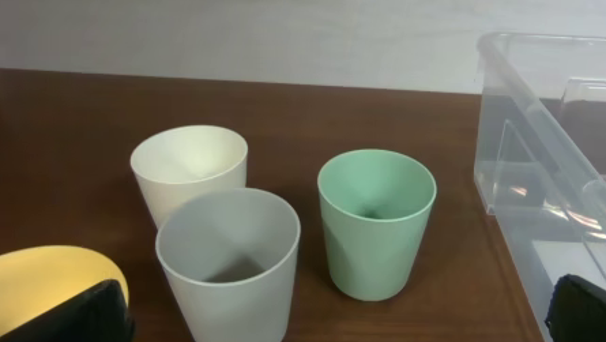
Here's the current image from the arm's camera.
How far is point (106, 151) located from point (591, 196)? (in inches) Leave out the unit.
17.7
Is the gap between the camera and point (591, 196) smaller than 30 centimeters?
yes
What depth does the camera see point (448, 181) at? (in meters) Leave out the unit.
0.425
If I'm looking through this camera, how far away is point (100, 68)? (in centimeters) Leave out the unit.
65.7
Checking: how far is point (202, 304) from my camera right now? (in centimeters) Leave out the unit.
22.9
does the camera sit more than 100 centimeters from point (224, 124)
no
